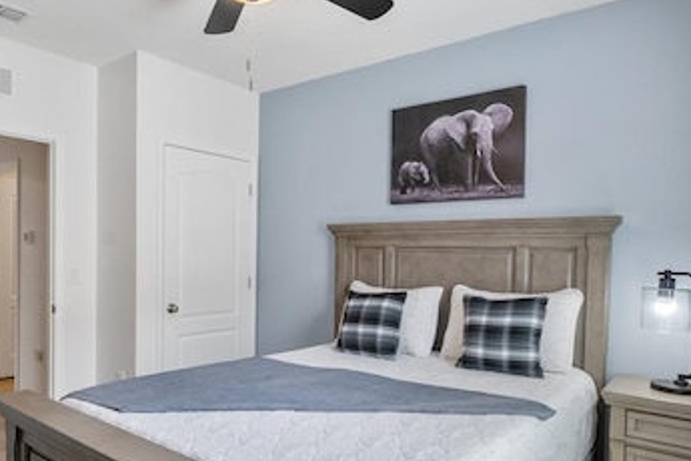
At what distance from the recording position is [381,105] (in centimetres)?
374

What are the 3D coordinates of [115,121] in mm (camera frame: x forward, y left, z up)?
(3608, 1569, 729)

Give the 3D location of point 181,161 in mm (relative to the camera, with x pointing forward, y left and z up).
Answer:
(3754, 1162, 474)

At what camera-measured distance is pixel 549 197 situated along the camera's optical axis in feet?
10.2

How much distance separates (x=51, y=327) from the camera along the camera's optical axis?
3.48 m

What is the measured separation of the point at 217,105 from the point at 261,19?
3.71ft

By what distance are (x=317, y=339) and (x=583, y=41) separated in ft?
8.06

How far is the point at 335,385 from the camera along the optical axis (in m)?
2.28

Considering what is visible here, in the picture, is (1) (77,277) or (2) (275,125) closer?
(1) (77,277)

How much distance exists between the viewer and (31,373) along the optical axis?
412 centimetres

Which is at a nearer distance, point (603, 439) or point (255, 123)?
point (603, 439)

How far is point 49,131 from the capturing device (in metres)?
3.44

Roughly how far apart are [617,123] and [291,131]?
7.15ft

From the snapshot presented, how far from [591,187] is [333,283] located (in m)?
1.74

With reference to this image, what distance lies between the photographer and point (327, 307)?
3.92m

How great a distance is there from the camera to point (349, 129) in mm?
3877

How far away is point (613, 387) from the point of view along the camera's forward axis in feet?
8.23

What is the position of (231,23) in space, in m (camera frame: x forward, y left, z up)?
(2.25, 0.48, 0.84)

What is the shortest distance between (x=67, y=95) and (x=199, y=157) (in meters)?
0.95

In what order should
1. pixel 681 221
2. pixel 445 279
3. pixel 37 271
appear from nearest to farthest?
pixel 681 221, pixel 445 279, pixel 37 271

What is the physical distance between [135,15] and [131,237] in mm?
1334

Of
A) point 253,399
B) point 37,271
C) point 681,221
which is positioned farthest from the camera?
point 37,271

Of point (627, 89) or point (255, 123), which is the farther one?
point (255, 123)
